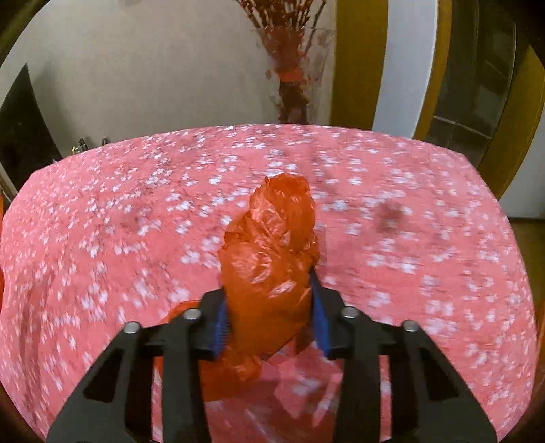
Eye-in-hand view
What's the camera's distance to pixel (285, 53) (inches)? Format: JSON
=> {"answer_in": 10}
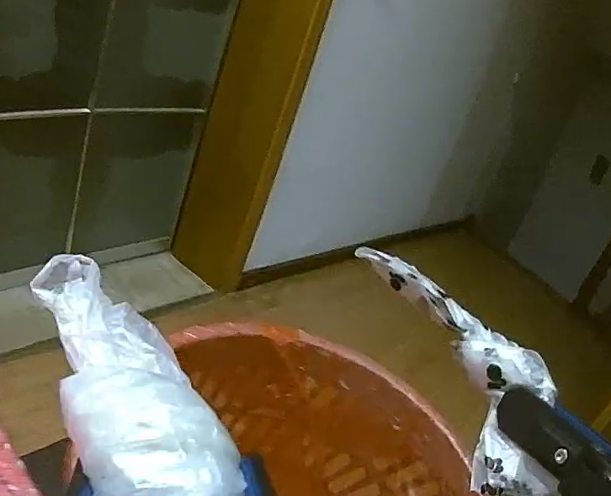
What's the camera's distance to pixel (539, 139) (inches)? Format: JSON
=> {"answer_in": 164}
